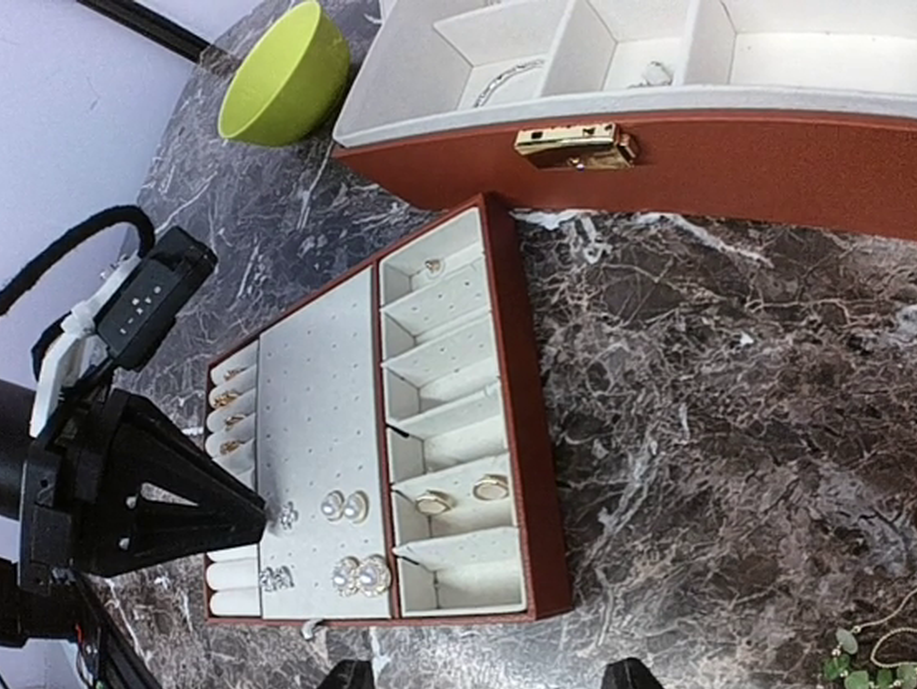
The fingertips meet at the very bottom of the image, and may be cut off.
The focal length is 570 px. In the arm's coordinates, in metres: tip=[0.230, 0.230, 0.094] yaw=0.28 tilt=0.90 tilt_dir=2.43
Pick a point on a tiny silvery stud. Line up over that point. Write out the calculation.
Tiny silvery stud: pixel (333, 501)
Where the gripper would land: (649, 625)
Offset right in the picture ≈ -0.118 m
Offset up in the picture ≈ 0.044 m
Picture right, in the arm's axes = (cos(yaw), sin(yaw)) = (cos(0.28), sin(0.28)) = (0.961, 0.276)
Picture up, in the arm's axes = (-sin(yaw), cos(yaw)) = (-0.276, 0.961)
Move = offset right × picture right + offset up × picture up = -0.118 × (0.961, 0.276) + 0.044 × (-0.276, 0.961) = (-0.126, 0.010) m
Goal = tip + move = (0.230, 0.230) + (-0.126, 0.010) = (0.104, 0.240) m
Length of the move = √((-0.126)² + 0.010²) = 0.126 m
Lined up already (within 0.02 m)? 0.126 ≥ 0.02, so no
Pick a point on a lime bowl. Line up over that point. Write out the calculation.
Lime bowl: pixel (290, 81)
Where the gripper would land: (649, 625)
Offset right in the picture ≈ -0.166 m
Offset up in the picture ≈ 0.287 m
Picture right, in the arm's axes = (cos(yaw), sin(yaw)) = (cos(0.28), sin(0.28)) = (0.961, 0.276)
Picture up, in the arm's axes = (-sin(yaw), cos(yaw)) = (-0.276, 0.961)
Move = offset right × picture right + offset up × picture up = -0.166 × (0.961, 0.276) + 0.287 × (-0.276, 0.961) = (-0.239, 0.230) m
Goal = tip + move = (0.230, 0.230) + (-0.239, 0.230) = (-0.009, 0.460) m
Length of the move = √((-0.239)² + 0.230²) = 0.332 m
Lined up already (within 0.02 m)? 0.332 ≥ 0.02, so no
